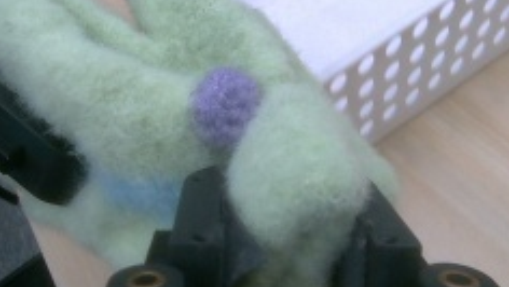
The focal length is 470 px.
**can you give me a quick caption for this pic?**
a fuzzy pale green item with a purple ball on it, seen up close by a black gripper on a wooden surface.

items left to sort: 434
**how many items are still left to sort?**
434 items

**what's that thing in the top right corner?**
it looks like a white bin or basket with rows of round holes in its side.

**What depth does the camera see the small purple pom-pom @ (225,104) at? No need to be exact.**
approx. 9 centimetres

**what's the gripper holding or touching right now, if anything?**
it's got a piece of fuzzy, pale green material between its black fingers.

